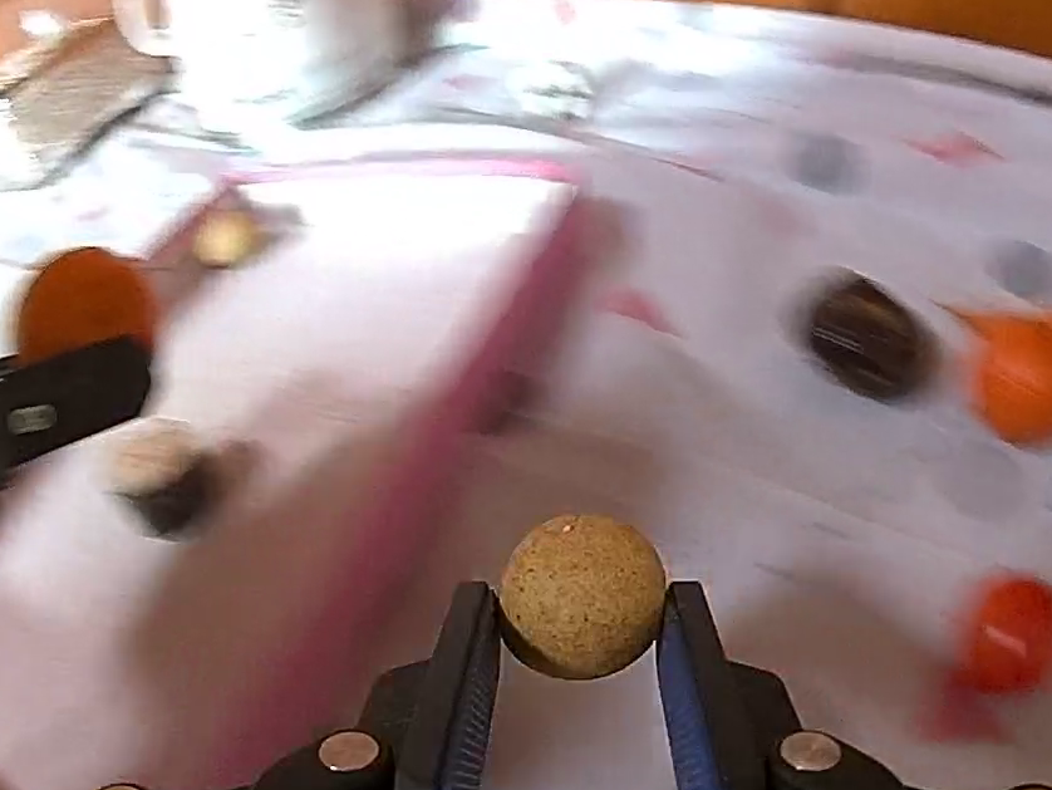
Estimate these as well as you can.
<question>Determine whether the cork-textured tan ball is narrower than 5 centimetres. (Y/N)</question>
<answer>Y</answer>
